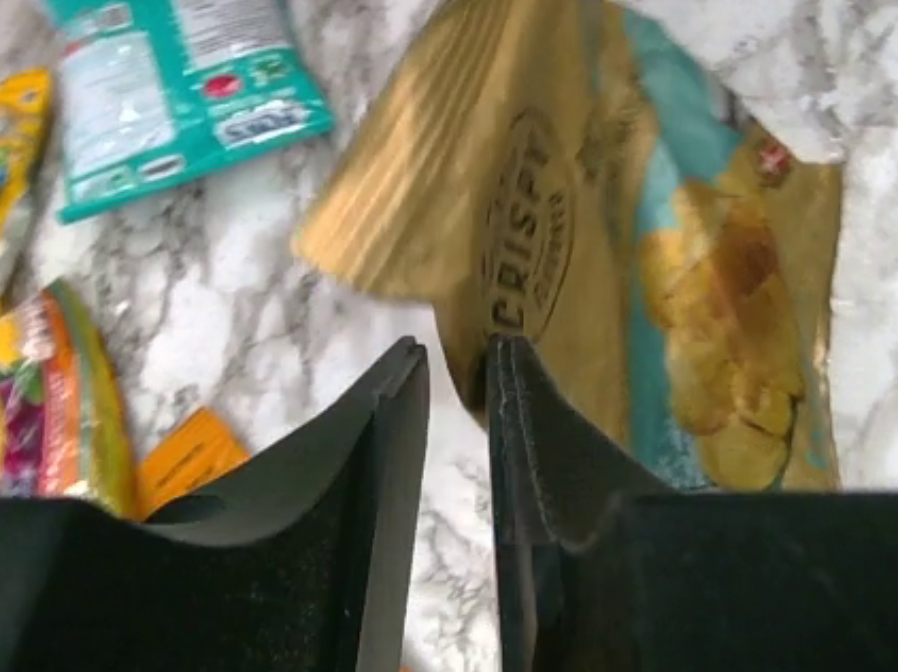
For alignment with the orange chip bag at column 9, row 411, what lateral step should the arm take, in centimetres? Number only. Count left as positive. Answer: 21.1
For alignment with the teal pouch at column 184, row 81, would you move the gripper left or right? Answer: left
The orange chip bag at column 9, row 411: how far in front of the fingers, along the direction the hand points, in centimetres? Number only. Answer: 10.4
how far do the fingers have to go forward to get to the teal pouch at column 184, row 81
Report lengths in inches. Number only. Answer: 9.5
